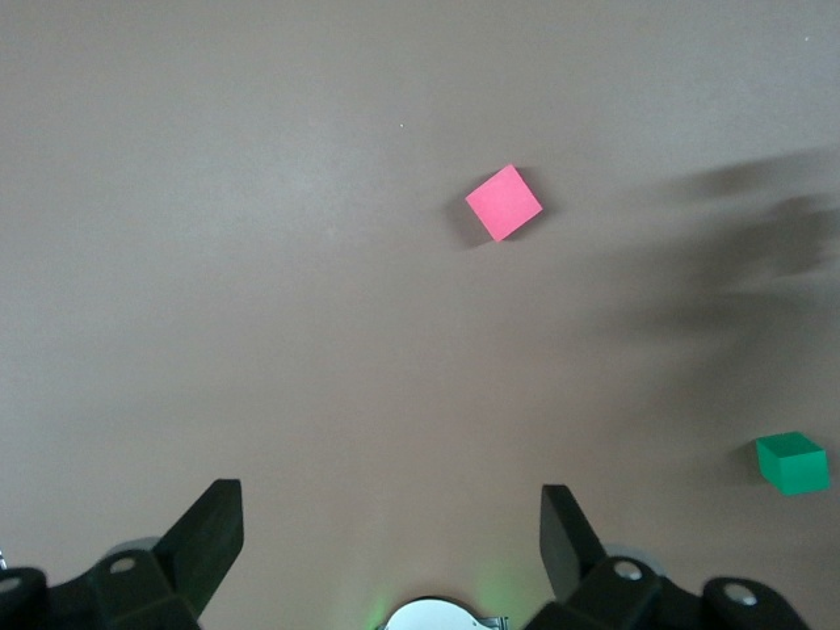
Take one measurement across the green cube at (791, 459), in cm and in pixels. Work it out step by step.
Real span ~ 6.8 cm
Edges: (788, 433), (797, 493)
Span in pixels = sqrt((797 - 788)**2 + (493 - 433)**2) = 61 px
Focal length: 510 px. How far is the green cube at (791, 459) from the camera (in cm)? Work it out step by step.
Depth = focal length * real span / span in pixels = 510 * 6.8 / 61 = 56.9 cm
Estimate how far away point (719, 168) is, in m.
0.56
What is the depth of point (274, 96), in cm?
59.1
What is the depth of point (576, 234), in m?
0.59
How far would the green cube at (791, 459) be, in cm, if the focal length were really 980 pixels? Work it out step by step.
Depth = focal length * real span / span in pixels = 980 * 6.8 / 61 = 109.2 cm
